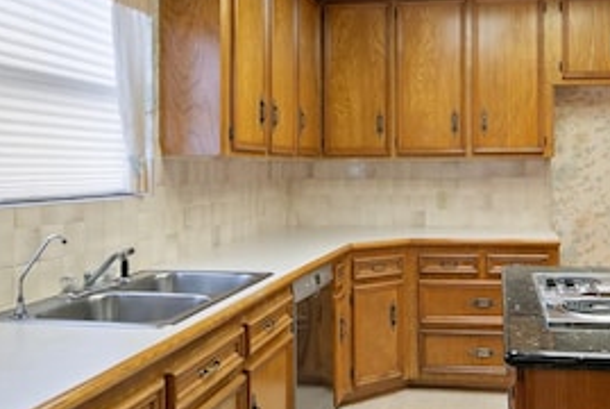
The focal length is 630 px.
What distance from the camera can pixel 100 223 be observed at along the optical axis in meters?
2.53

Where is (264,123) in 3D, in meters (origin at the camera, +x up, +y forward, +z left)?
(0.42, 3.28, 0.18)

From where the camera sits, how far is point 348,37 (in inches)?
162

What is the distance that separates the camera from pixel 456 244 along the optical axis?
12.1 ft

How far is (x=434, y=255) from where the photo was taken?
3750mm

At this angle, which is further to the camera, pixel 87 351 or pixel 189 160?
pixel 189 160

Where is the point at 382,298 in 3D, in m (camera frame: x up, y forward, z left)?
(-0.54, 3.67, -0.47)

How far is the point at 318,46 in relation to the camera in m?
4.16

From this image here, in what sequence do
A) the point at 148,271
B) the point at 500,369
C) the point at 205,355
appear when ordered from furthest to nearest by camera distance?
the point at 500,369 → the point at 148,271 → the point at 205,355

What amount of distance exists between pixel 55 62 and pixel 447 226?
2.73 m

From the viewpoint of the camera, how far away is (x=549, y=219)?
4.06 meters

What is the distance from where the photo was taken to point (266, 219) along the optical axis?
410 centimetres

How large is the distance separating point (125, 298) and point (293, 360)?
0.72 m

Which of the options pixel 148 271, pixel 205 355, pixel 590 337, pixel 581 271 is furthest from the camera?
pixel 148 271

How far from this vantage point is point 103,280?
8.02ft

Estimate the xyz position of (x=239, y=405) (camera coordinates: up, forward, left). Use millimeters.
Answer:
(-643, 2146, 190)

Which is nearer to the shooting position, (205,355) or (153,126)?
(205,355)

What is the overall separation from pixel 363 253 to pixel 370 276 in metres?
0.14

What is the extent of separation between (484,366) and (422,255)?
75 centimetres

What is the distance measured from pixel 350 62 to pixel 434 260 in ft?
4.65

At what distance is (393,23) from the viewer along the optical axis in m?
4.03

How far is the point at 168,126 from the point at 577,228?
2749mm

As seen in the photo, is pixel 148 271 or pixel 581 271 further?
pixel 148 271
